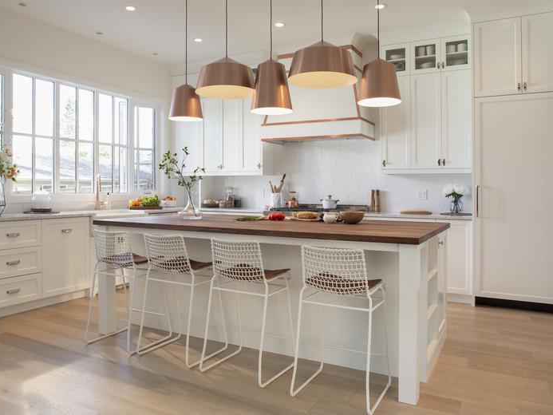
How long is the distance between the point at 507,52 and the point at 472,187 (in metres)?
1.33

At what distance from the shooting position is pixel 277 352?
3321 millimetres

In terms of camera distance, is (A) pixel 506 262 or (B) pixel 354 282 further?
(A) pixel 506 262

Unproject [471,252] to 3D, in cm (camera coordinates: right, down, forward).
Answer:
(193, 45, 470)

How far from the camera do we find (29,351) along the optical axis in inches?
131

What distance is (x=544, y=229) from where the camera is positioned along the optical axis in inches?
174

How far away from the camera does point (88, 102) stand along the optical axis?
18.5 feet

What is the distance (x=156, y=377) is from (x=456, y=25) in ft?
14.7

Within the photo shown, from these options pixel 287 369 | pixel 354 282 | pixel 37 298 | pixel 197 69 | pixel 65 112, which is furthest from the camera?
pixel 197 69

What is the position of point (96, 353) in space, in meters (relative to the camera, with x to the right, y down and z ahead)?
(-1.28, 1.04, 3.29)

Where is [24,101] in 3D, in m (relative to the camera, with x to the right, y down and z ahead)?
(-2.67, -1.12, 4.88)

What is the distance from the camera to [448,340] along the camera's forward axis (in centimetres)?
365

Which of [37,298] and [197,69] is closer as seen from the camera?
[37,298]

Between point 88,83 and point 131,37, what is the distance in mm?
731

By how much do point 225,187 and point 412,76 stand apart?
300 cm

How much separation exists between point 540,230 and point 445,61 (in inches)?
77.8

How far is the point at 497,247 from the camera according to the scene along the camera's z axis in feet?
15.1

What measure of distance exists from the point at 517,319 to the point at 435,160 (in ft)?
5.91

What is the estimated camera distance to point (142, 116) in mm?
6409

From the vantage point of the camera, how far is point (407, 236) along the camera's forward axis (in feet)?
8.40

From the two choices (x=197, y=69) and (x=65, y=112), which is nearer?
(x=65, y=112)

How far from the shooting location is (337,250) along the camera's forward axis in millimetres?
2538

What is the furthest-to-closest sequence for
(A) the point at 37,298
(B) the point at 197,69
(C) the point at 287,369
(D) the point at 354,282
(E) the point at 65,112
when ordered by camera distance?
(B) the point at 197,69 > (E) the point at 65,112 > (A) the point at 37,298 > (C) the point at 287,369 > (D) the point at 354,282
